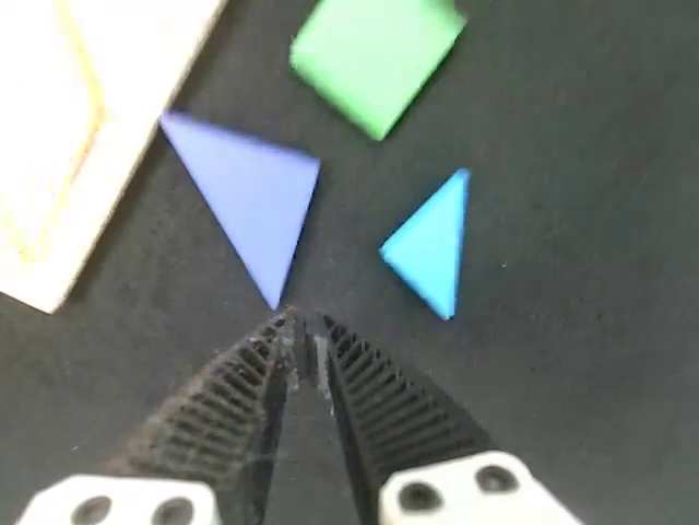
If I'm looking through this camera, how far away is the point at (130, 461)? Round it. about 0.08 meters
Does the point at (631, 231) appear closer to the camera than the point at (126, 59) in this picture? no
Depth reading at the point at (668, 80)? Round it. about 0.16 meters
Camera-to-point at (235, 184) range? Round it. about 0.15 meters
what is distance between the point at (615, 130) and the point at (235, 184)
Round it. about 0.13 meters
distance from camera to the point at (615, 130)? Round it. about 0.17 meters
